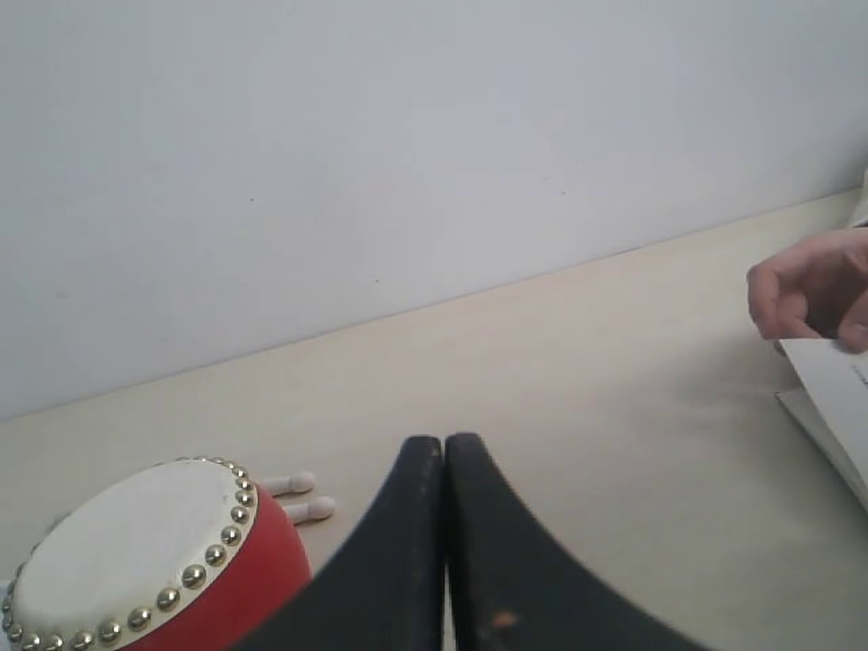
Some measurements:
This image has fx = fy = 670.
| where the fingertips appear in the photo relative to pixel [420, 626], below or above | above |
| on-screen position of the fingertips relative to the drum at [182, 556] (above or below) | above |
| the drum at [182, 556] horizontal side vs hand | left |
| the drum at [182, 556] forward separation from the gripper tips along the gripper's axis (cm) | 12.8 |
